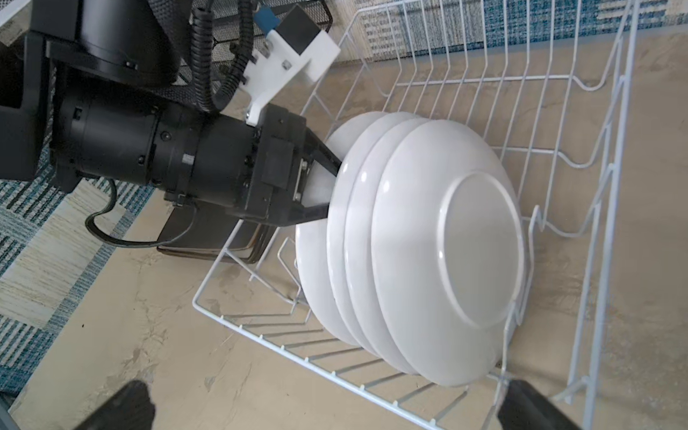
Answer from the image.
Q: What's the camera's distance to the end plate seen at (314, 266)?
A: Around 27.6 cm
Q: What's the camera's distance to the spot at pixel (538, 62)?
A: Around 49.9 cm
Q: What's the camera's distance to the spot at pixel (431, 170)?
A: Around 26.2 cm
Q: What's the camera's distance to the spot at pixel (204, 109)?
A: Around 21.0 cm
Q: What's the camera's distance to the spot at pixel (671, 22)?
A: Around 46.4 cm
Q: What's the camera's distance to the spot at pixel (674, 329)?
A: Around 30.3 cm
